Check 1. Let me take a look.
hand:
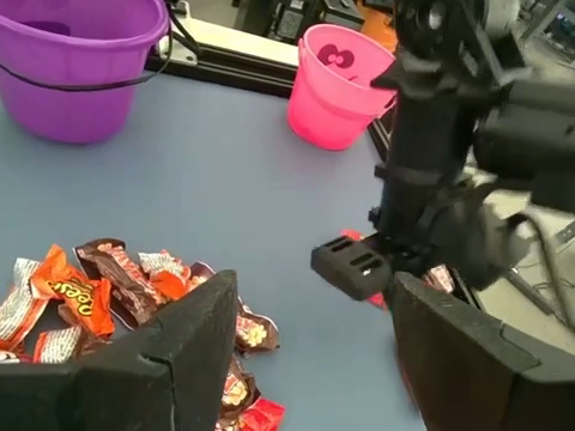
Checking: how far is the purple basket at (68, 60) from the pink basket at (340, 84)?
287 mm
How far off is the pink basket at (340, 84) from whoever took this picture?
460 mm
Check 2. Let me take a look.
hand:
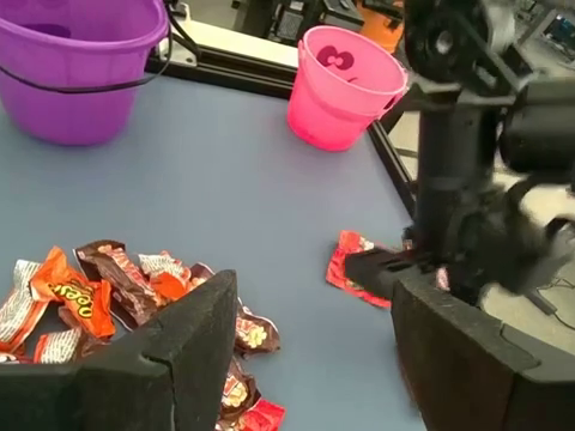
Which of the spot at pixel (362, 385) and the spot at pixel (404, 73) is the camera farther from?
the spot at pixel (404, 73)
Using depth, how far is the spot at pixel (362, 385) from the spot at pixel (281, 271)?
127 mm
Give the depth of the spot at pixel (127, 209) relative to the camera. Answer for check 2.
365 mm
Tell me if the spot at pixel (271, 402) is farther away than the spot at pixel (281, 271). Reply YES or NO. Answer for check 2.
NO
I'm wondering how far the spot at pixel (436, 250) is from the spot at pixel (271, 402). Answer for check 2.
175 mm
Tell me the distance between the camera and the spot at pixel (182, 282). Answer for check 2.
306 mm
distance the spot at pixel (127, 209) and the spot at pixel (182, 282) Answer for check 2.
108 mm
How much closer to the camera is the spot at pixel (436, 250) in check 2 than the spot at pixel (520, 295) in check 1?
1594 mm
